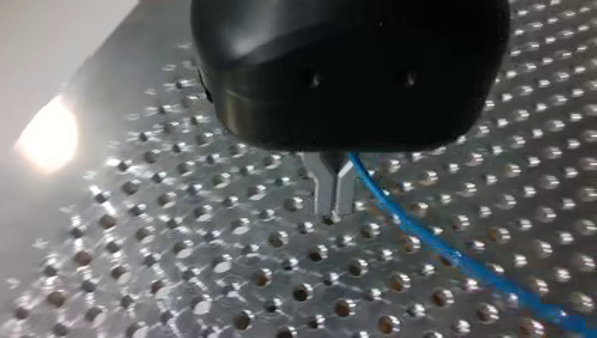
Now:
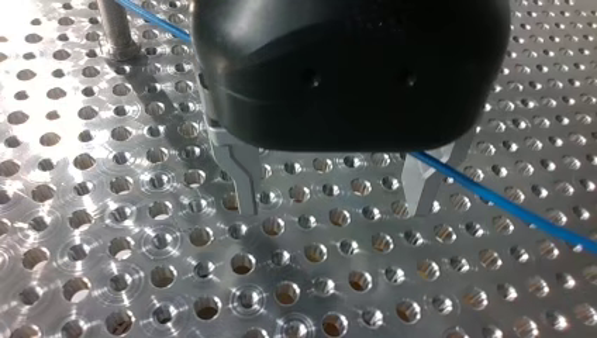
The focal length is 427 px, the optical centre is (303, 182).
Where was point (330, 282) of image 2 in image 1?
[520, 255]
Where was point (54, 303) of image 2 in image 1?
[335, 322]
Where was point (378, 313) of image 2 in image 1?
[564, 270]
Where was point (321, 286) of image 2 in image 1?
[514, 260]
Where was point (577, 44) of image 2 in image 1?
out of view
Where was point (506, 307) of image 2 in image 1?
out of view
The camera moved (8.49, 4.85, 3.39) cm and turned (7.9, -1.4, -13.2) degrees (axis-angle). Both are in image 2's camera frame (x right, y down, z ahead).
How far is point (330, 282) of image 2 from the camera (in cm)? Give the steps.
In image 1: (520, 255)
Lens distortion: small
With the camera's turn undone = (520, 255) rotated by (-7.9, 1.4, 13.2) degrees = (512, 371)
Shift in x = 512 - 330 = 182 px
Pixels from centre = 512 - 303 = 209 px
Depth = (focal length * move right - pixels from centre * move ahead) / shift = (427 * 8.49 - 209 * 3.39) / 182 = (3625.23 - 708.51) / 182 = 2916.72 / 182 = 16.0 cm
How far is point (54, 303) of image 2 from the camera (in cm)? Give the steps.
In image 1: (335, 322)
Lens distortion: small
With the camera's turn undone = (335, 322) rotated by (-7.9, 1.4, 13.2) degrees = (306, 396)
Shift in x = 306 - 54 = 252 px
Pixels from centre = 306 - 303 = 3 px
Depth = (focal length * move right - pixels from centre * move ahead) / shift = (427 * 8.49 - 3 * 3.39) / 252 = (3625.23 - 10.17) / 252 = 3615.06 / 252 = 14.3 cm
